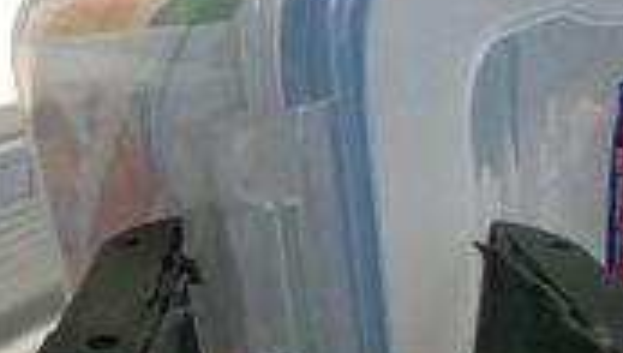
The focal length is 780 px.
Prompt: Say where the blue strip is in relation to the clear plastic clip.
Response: The blue strip is just to the right of the clear plastic clip.

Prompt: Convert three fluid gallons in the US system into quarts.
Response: Three US gallons is equal to 12 quarts.

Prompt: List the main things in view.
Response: Clear plastic container, blue seal, two black gripper fingers

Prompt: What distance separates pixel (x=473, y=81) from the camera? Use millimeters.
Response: 117 millimetres.

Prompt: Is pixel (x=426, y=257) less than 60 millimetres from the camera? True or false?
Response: False.

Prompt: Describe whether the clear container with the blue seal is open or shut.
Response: The clear container looks shut, with its lid clipped on.

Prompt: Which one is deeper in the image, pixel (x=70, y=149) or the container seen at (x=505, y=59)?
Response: Pixel (x=70, y=149).

